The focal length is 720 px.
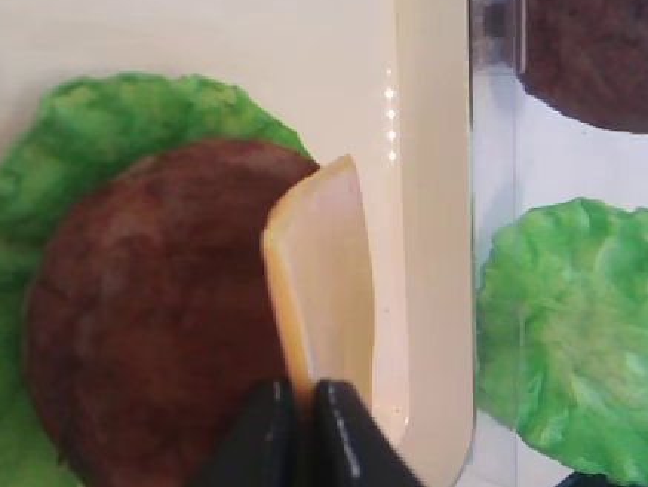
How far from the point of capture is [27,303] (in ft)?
0.48

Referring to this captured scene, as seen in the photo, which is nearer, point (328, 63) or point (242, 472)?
point (242, 472)

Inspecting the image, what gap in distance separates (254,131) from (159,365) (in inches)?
2.60

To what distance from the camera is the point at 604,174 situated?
379mm

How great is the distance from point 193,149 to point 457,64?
11.7 centimetres

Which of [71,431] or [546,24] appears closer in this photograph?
[71,431]

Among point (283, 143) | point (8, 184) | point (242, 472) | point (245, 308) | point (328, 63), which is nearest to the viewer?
point (242, 472)

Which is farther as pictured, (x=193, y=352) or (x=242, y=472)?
(x=193, y=352)

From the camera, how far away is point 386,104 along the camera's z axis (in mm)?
252

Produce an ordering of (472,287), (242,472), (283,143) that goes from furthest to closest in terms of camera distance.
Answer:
(472,287) > (283,143) > (242,472)

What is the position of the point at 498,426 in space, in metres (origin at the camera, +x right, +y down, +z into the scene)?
(0.072, 0.075, 0.302)

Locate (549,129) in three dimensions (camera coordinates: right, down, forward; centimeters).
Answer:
(10.1, -5.1, 33.2)

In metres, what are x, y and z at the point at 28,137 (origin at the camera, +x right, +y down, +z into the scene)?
(-0.061, -0.022, 0.150)

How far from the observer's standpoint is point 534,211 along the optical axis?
0.30m

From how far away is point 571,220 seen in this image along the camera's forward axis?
290 millimetres

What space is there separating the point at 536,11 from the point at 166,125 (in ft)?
0.53

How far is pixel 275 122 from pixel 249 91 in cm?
2.7

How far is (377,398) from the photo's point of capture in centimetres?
27.8

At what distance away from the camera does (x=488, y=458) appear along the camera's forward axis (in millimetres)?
304

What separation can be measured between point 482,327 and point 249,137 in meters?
0.15

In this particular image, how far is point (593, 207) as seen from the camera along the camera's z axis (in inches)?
11.18

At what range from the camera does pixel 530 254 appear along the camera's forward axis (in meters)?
0.30

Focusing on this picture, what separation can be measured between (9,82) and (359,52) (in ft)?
0.37
